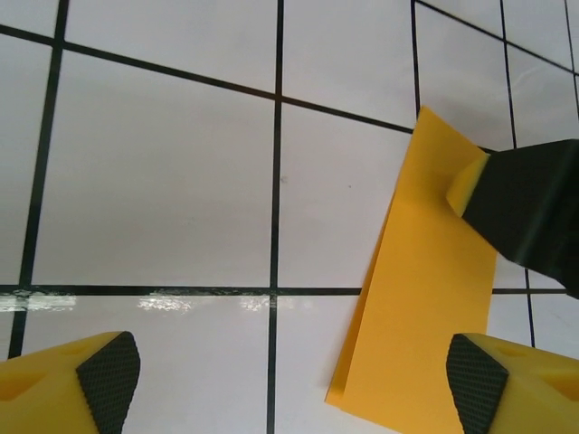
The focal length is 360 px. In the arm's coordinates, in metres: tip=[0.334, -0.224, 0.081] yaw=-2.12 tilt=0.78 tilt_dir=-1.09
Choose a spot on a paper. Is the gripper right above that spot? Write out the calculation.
Paper: pixel (427, 291)
Where the gripper would land: (216, 323)
Gap right in the picture ≈ 0.127 m
Gap up in the picture ≈ 0.014 m
Picture right, in the arm's axes = (cos(yaw), sin(yaw)) = (cos(-2.12), sin(-2.12)) = (-0.522, -0.853)
Picture up, in the arm's axes = (-sin(yaw), cos(yaw)) = (0.853, -0.522)
Move = gap right × picture right + gap up × picture up = 0.127 × (-0.522, -0.853) + 0.014 × (0.853, -0.522) = (-0.054, -0.116) m
New position = tip + move = (0.334, -0.224) + (-0.054, -0.116) = (0.280, -0.340) m
Length of the move = √((-0.054)² + (-0.116)²) = 0.128 m
Lined up (within 0.02 m)? 0.128 ≥ 0.02, so no
